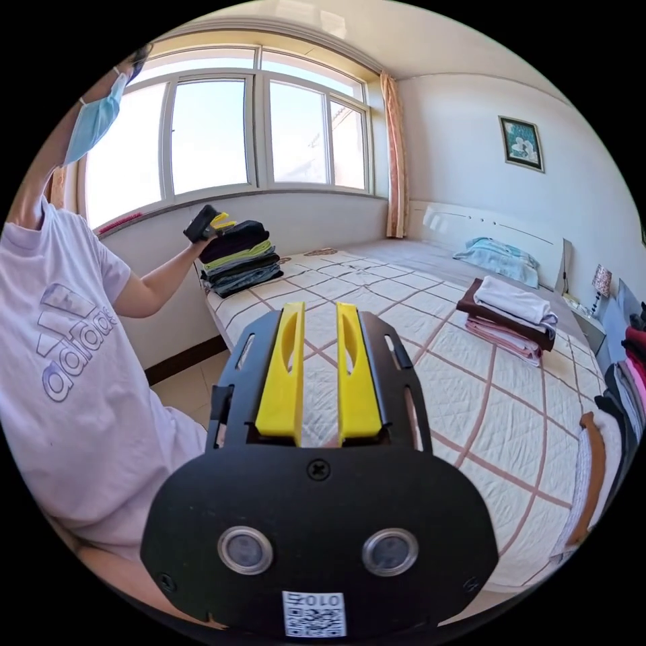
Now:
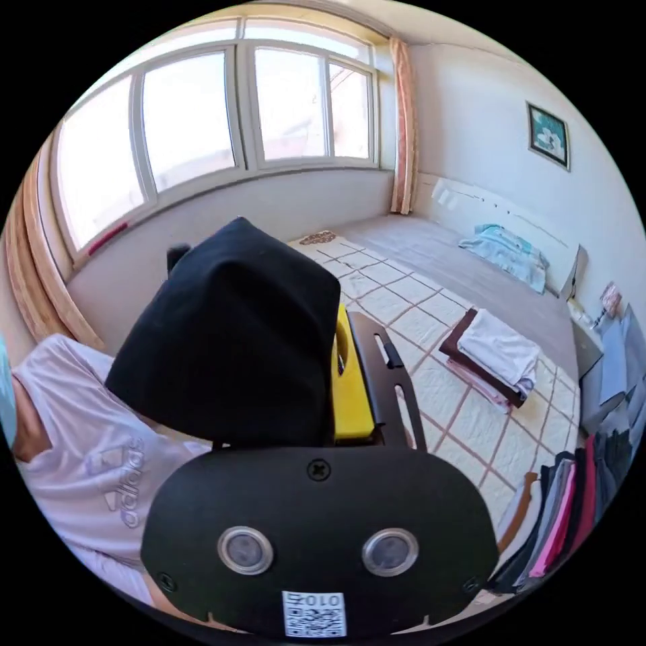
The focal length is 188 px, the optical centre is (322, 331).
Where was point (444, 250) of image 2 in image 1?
[440, 260]
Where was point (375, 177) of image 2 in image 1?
[371, 204]
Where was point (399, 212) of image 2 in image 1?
[394, 236]
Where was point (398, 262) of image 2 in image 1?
[399, 266]
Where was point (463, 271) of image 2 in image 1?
[460, 272]
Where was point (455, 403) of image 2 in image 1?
[488, 358]
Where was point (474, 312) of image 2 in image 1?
[480, 280]
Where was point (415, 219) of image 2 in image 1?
[409, 241]
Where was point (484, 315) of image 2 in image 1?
[491, 280]
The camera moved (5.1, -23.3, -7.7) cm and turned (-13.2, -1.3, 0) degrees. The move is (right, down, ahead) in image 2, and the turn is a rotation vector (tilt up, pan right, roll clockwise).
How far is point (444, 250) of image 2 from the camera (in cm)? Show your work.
Match in image 1: (440, 260)
Lens distortion: too large to triangulate
Estimated depth ≈ 118.1 cm
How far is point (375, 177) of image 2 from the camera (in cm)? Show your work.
Match in image 1: (371, 204)
Lens distortion: too large to triangulate
Estimated depth ≈ 141.2 cm
